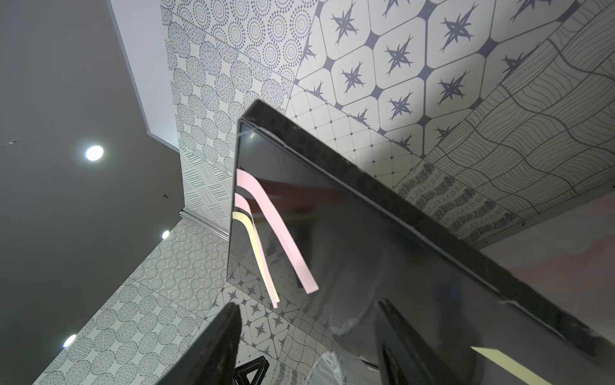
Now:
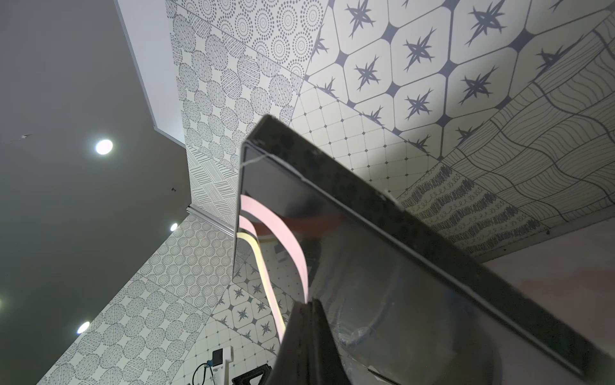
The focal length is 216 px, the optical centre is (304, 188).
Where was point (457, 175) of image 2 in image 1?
[438, 171]
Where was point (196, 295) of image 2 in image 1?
[190, 298]
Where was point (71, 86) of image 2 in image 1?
[61, 92]
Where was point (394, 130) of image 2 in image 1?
[379, 130]
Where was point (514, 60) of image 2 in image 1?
[483, 65]
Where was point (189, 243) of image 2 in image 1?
[182, 246]
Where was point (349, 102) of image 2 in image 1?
[337, 104]
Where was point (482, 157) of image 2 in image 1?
[460, 154]
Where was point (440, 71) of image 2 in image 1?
[419, 75]
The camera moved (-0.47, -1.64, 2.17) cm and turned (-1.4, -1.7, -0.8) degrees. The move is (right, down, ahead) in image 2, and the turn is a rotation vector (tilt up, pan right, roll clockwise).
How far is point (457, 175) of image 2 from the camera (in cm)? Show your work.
Same point in image 1: (438, 171)
Lens distortion: small
With the camera's turn undone = (438, 171) rotated by (1.4, 1.7, 0.8) degrees = (448, 167)
Shift in x = 448 - 457 = -9 px, too small to triangulate
Depth: about 46.6 cm
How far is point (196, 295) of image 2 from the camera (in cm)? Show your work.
Same point in image 1: (190, 298)
Lens distortion: small, but non-square pixels can throw off triangulation
Depth: about 89.0 cm
